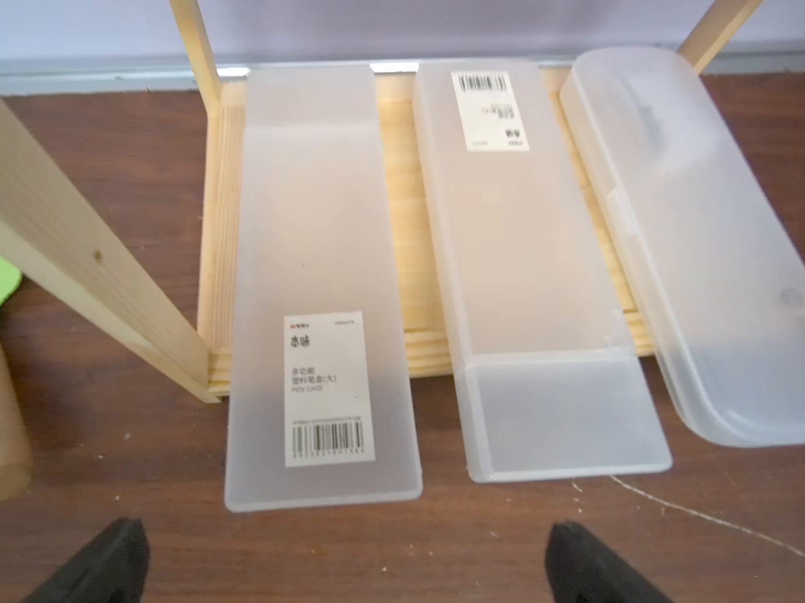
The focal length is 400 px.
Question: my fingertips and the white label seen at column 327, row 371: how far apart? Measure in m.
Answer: approximately 0.067 m

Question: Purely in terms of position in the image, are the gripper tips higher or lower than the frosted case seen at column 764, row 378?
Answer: lower

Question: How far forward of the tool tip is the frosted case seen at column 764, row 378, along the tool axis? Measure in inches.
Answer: approximately 3.0 in

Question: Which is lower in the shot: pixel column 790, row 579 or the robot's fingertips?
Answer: pixel column 790, row 579

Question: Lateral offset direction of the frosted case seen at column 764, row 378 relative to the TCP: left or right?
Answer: right

